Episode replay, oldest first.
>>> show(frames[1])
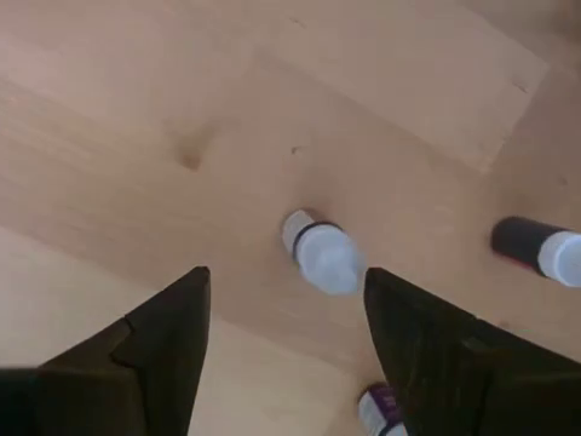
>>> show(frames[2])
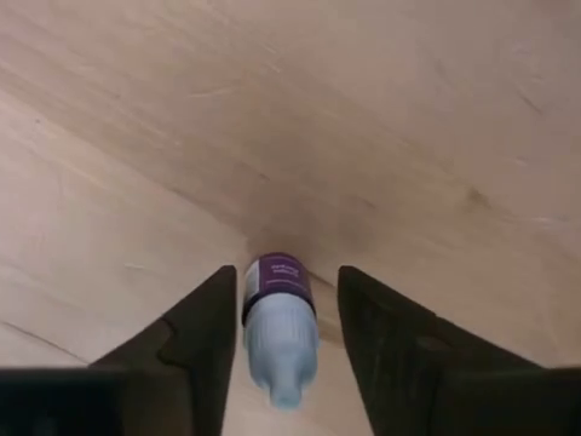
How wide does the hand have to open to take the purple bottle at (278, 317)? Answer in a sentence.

My estimate is 1.6 centimetres.

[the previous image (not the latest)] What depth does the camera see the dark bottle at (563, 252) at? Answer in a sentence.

I'd estimate 12.9 centimetres.

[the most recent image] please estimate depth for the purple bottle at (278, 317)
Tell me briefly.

8.5 centimetres.

